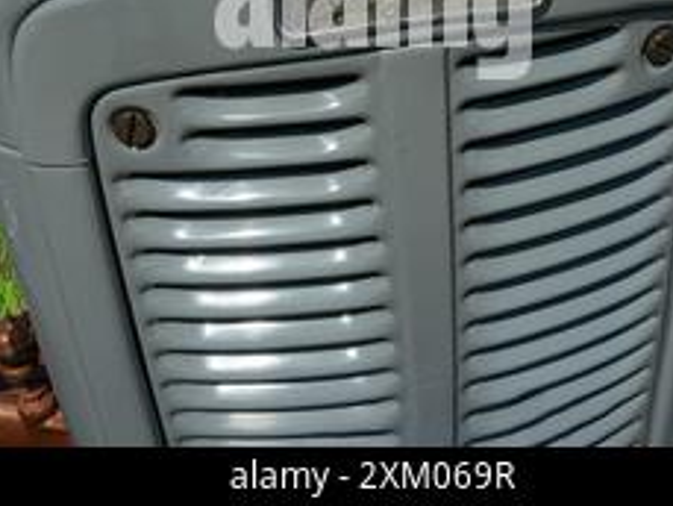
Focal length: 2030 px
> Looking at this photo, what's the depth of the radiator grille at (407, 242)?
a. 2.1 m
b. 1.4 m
b
